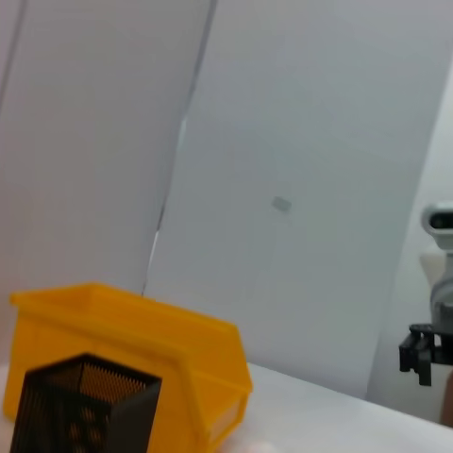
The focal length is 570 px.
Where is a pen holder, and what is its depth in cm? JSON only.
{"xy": [79, 407], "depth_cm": 38.8}
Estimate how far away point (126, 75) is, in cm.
83.1
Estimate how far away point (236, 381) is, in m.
0.634
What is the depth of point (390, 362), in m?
2.815
